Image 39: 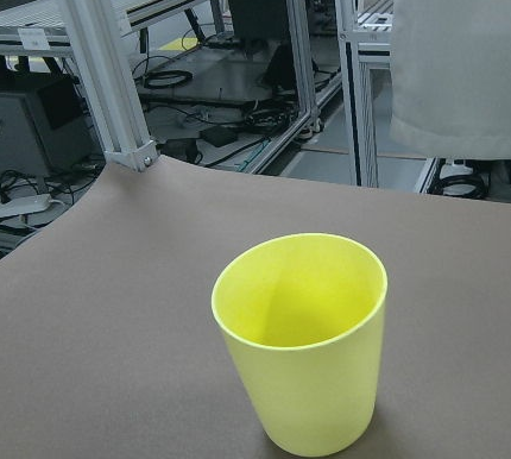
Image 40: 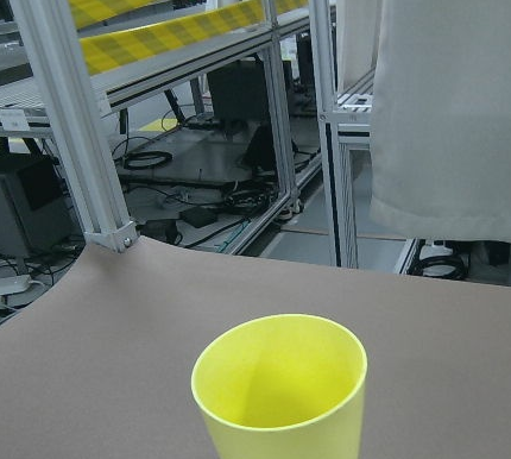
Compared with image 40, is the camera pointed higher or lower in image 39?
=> lower
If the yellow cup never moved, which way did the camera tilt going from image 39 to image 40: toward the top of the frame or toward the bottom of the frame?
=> toward the top of the frame
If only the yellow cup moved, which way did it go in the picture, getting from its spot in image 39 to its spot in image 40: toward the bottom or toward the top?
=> toward the bottom
